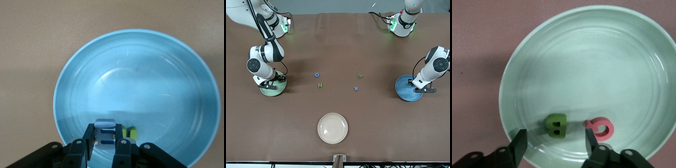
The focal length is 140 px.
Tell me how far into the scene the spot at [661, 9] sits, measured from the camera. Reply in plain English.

The distance between the lens and the spot at [661, 9] is 14.3 cm.

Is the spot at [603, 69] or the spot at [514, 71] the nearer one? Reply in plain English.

Of the spot at [603, 69] and the spot at [514, 71], nearest the camera position is the spot at [514, 71].

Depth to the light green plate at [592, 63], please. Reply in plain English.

The range from the camera to the light green plate at [592, 63] is 15.0 cm.

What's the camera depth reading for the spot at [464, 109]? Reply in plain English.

The camera sees the spot at [464, 109] at a depth of 16.2 cm.

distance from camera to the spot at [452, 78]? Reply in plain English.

The range from the camera to the spot at [452, 78] is 15.1 cm.

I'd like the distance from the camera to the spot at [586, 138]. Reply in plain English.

The spot at [586, 138] has a depth from the camera of 14.7 cm.

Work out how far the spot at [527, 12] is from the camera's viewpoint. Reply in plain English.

The distance from the camera to the spot at [527, 12] is 13.7 cm.

